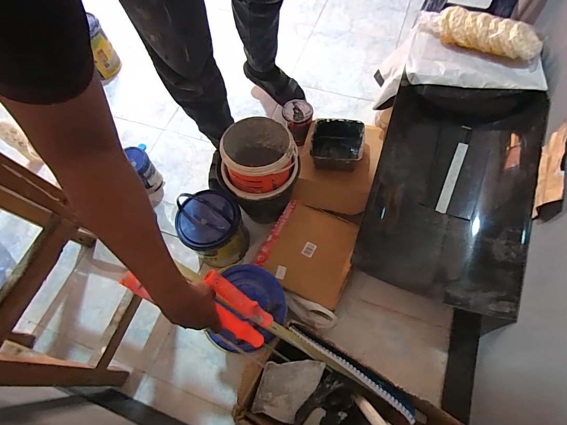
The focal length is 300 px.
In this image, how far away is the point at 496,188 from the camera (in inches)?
28.12

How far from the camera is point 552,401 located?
19.24 inches

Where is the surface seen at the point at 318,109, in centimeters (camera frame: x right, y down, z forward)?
(14.1, -42.4, 124.8)

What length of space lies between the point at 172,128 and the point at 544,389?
1.285 m

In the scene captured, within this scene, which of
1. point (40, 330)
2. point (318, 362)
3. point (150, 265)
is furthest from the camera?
point (40, 330)

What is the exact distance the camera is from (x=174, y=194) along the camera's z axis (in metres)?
1.084

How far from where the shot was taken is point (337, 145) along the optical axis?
1.022 metres

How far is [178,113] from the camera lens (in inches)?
48.42

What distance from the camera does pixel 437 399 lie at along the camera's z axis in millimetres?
775

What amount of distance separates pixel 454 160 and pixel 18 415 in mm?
1147

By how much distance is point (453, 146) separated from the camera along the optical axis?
2.785 feet

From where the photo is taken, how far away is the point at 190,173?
112.5 centimetres

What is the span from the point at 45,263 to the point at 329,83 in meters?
1.178

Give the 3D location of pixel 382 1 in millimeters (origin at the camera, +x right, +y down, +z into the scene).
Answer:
(485, -1037, 1498)

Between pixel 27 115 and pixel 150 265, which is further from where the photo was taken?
pixel 150 265

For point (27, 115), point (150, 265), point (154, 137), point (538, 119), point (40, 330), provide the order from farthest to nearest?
point (154, 137) > point (40, 330) > point (538, 119) > point (150, 265) > point (27, 115)

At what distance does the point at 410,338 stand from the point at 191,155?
0.962 meters

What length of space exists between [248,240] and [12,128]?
0.873 meters

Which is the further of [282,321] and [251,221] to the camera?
[251,221]

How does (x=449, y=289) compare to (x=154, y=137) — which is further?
(x=154, y=137)

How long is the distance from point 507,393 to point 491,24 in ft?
2.899

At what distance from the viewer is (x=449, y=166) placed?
83.4 cm

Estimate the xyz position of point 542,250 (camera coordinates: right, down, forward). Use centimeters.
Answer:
(50.9, 7.5, 59.7)
